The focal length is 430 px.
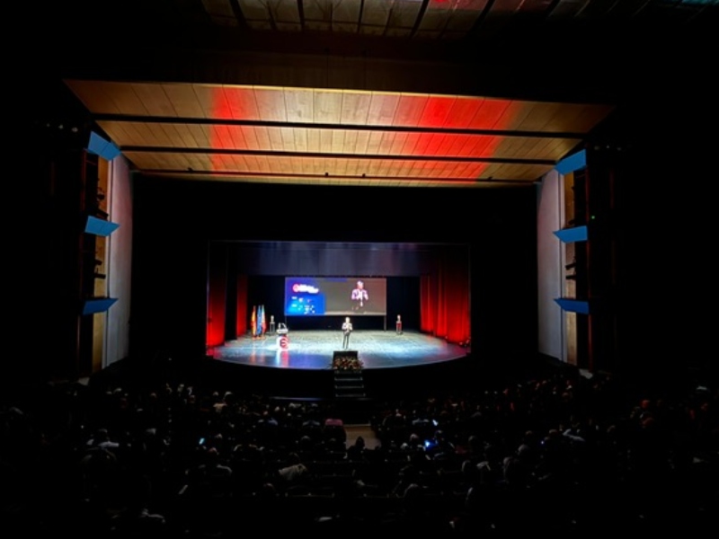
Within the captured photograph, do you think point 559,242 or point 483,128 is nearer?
point 483,128

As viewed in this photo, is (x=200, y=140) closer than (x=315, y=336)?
Yes

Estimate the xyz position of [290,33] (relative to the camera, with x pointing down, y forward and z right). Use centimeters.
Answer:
(-338, 614, -99)

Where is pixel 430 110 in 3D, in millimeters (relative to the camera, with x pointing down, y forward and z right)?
(-2682, 7332, 1204)

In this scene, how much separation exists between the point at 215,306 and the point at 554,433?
10.8m

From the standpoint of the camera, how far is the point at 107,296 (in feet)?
30.0

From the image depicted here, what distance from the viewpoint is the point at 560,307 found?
10.8 m

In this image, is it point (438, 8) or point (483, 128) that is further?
point (483, 128)

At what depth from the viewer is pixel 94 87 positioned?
638 centimetres

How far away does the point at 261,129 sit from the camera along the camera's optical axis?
808 centimetres

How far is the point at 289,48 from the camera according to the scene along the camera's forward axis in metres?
6.23

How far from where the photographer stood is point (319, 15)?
5598 millimetres

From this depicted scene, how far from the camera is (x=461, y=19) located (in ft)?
18.6

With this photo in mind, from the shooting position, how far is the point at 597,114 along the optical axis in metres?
7.44

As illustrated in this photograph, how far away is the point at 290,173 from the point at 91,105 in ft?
15.3

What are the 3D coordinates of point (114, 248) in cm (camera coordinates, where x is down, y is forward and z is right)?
(-48, 958, -556)

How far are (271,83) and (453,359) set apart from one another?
8.50 m

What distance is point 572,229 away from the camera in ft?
31.1

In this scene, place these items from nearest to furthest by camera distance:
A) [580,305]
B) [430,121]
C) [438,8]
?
[438,8]
[430,121]
[580,305]

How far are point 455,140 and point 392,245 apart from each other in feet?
18.7

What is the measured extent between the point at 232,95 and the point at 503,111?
4.48 metres

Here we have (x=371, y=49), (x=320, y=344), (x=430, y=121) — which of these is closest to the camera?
(x=371, y=49)

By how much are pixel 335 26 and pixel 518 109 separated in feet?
10.9
